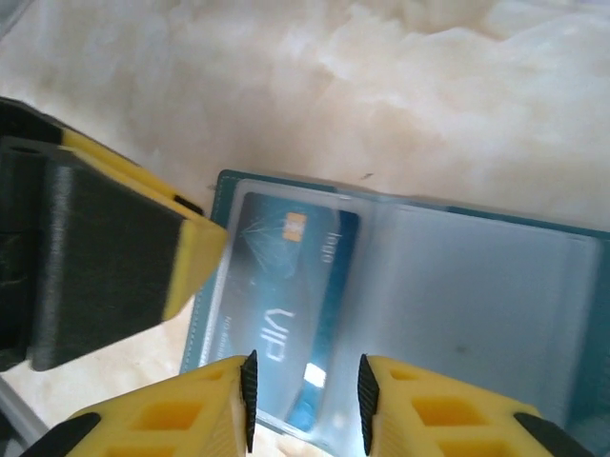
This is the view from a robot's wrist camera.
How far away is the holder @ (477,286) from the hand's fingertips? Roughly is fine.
66 mm
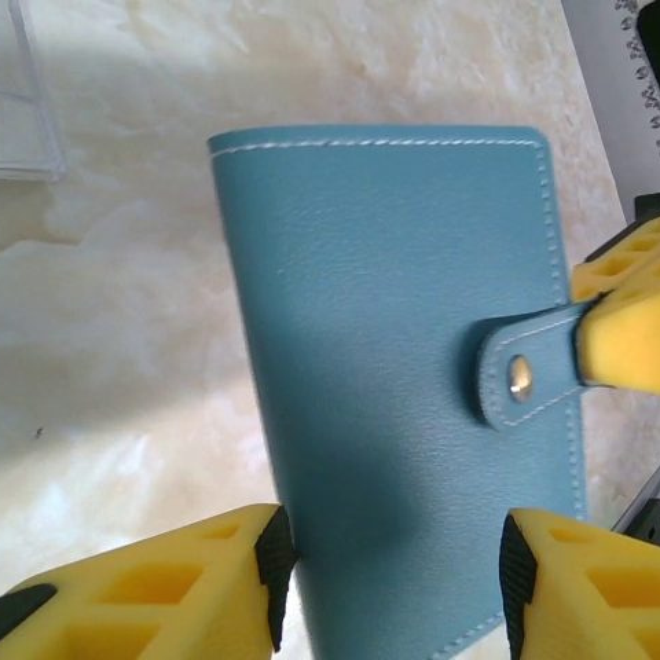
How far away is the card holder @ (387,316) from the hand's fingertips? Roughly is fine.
38 mm
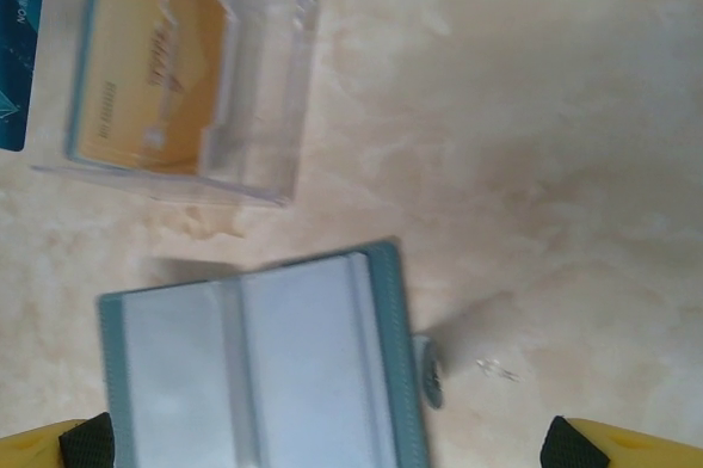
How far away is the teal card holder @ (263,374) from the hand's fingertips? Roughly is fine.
136 mm
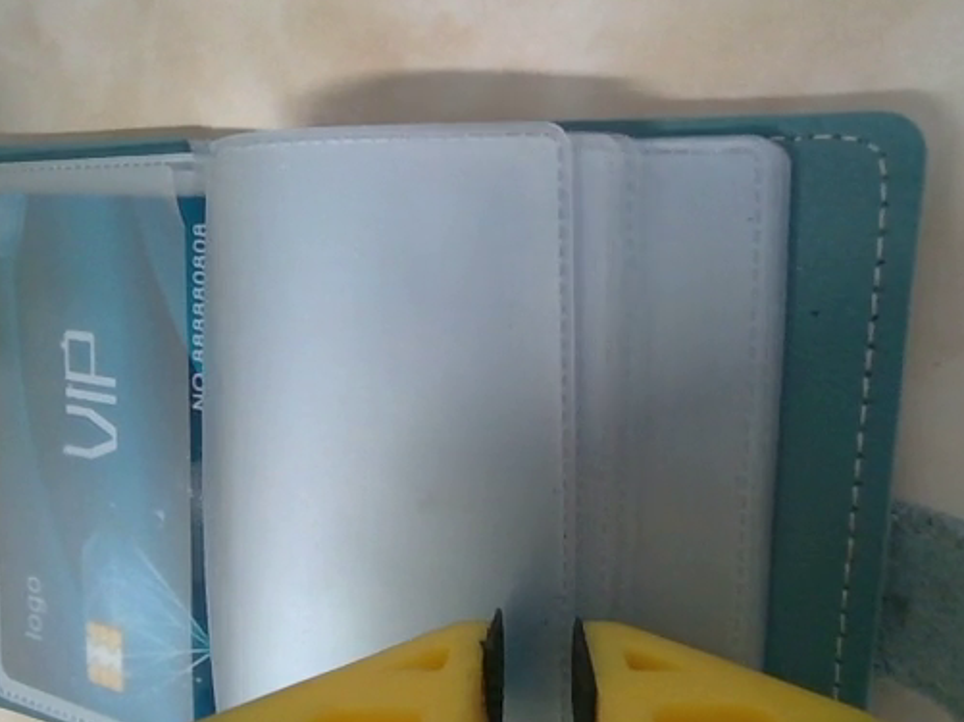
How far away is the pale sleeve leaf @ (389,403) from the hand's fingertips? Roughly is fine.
36 mm
